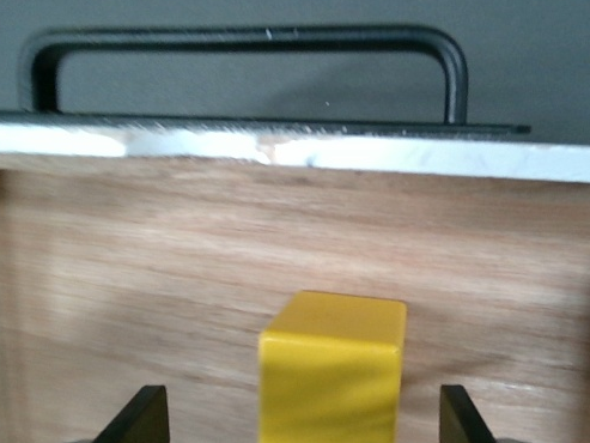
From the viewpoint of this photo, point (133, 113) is 13 inches away.
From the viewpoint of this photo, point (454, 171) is 5 inches away.
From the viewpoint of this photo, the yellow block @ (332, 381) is 6 inches away.
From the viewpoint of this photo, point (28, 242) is 9 inches away.
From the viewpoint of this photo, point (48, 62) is 7 inches away.
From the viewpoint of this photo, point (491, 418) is 8 inches away.
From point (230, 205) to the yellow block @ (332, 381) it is 4 inches.
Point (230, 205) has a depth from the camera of 8 inches.
